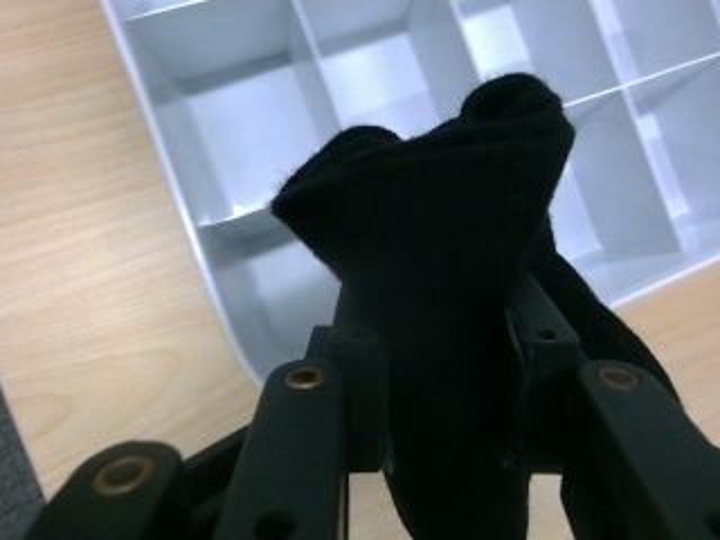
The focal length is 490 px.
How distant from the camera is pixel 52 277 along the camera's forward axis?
0.217m

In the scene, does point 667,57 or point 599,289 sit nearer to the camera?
point 599,289

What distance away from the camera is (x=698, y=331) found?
0.267 m

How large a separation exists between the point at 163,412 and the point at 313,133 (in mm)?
146

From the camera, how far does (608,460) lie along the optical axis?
0.058 meters

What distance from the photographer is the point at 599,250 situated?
0.829 feet

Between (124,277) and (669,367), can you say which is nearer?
(124,277)

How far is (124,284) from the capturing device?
0.728 feet

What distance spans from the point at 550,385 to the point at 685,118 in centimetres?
24.6

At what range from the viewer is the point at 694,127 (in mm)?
246

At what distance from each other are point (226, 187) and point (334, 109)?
0.071 m

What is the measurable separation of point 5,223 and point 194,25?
118mm

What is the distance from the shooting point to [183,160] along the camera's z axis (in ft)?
0.578

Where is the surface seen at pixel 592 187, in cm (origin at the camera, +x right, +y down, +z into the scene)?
(12.1, -4.2, 24.5)

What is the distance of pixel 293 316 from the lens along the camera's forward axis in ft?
0.757

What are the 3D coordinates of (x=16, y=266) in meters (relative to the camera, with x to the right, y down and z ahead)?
(-0.147, -0.001, 0.215)

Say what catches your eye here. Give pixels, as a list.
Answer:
- folded cloth (439,212)

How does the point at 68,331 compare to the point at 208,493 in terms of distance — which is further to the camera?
the point at 68,331
